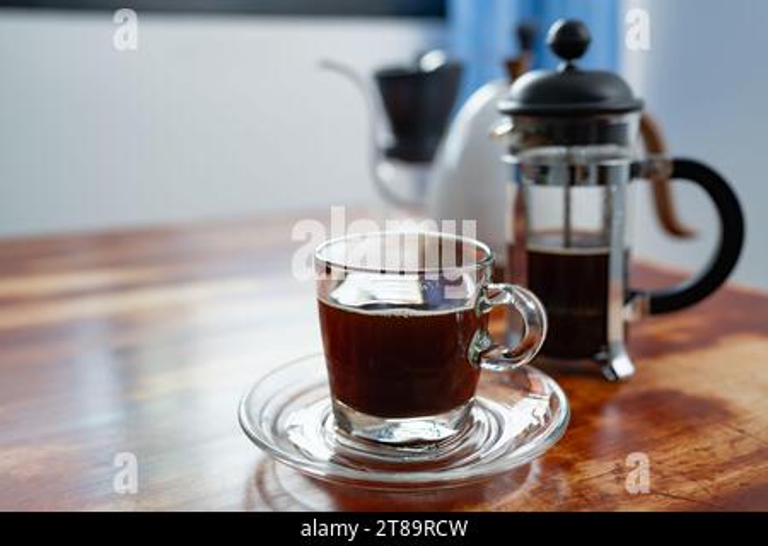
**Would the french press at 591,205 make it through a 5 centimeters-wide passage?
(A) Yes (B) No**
(B)

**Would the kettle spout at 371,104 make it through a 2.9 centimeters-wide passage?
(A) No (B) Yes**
(B)

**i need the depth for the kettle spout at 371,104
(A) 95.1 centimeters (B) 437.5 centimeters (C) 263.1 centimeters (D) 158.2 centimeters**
(A)

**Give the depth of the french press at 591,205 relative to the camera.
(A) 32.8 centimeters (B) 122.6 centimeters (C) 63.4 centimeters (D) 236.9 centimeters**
(C)

